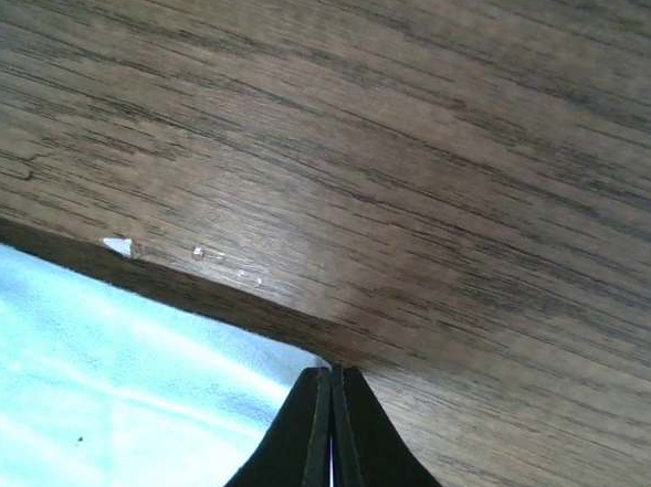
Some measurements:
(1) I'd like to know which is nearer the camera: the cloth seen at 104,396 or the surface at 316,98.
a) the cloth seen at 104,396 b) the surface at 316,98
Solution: b) the surface at 316,98
